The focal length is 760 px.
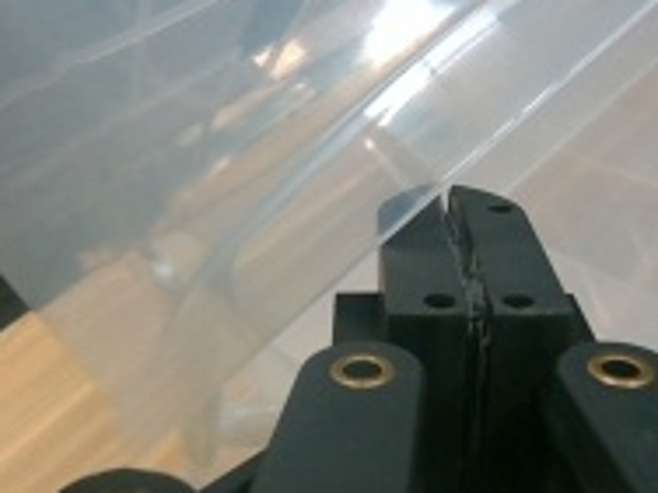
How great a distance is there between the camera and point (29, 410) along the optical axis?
39.0 centimetres

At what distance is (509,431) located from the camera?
0.286ft

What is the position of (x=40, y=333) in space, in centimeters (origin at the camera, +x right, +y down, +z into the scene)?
(-15.8, 4.8, 43.0)

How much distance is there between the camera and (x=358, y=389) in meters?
0.07

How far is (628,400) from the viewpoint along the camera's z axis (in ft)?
0.23

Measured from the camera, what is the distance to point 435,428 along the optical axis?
0.287 feet

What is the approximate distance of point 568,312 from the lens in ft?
0.28

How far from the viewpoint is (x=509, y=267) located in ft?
0.31

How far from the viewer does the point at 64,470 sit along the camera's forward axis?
35.9 cm

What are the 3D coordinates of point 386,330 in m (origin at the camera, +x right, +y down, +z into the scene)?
(0.007, 0.010, 0.087)

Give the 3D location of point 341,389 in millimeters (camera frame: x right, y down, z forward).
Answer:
(1, 14, 75)

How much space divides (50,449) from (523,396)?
0.33 meters

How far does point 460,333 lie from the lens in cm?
8.5
